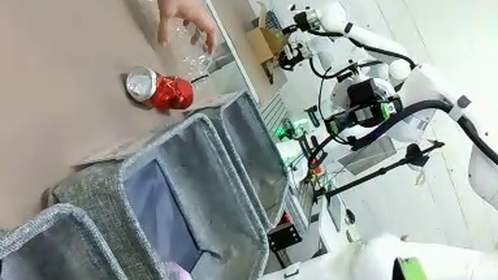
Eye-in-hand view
The red can near x=148, y=87 has a width of five centimetres.
